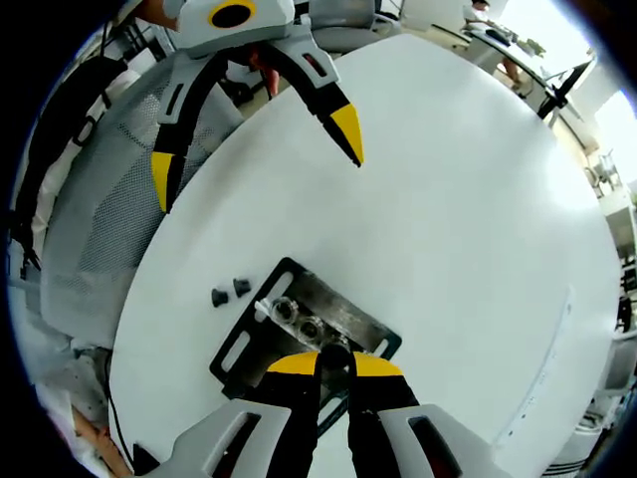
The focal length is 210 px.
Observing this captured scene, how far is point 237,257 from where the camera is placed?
20.5 centimetres

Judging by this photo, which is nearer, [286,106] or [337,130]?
[337,130]

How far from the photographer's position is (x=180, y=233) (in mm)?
212

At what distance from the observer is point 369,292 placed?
19.6cm

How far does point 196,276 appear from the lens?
202 millimetres

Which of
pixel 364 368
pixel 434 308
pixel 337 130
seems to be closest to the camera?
pixel 364 368

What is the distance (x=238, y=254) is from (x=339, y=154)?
158 mm

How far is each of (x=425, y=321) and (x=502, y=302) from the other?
0.114 meters

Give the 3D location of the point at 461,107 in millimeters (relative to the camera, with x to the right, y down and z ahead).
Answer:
(231, -253, 248)

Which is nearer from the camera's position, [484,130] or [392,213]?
[392,213]

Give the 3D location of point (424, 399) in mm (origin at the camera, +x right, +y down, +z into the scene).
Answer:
(104, 160, 171)

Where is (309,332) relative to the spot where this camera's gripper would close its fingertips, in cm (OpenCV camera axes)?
(-1.8, -0.5, 1.8)

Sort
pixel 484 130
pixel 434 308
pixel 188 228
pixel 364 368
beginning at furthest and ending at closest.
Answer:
pixel 484 130, pixel 188 228, pixel 434 308, pixel 364 368

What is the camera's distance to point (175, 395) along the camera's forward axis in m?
0.172

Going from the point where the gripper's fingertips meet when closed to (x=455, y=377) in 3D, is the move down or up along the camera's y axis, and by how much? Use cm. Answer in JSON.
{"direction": "down", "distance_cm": 7.8}

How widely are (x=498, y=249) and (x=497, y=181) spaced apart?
4.08 inches

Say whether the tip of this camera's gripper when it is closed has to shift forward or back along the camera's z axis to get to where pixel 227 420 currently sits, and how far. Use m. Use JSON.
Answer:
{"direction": "back", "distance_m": 0.083}

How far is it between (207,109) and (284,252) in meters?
0.229

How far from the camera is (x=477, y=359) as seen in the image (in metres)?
0.176

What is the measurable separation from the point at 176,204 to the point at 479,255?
379 millimetres

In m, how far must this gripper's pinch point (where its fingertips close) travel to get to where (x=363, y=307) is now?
0.074

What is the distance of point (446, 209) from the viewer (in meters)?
0.210

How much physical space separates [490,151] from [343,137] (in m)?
0.264

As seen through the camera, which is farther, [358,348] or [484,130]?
[484,130]

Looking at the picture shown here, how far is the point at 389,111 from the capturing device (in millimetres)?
240

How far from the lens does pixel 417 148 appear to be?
227mm

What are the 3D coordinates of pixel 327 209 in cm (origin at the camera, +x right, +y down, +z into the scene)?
(-0.1, -4.3, 21.2)
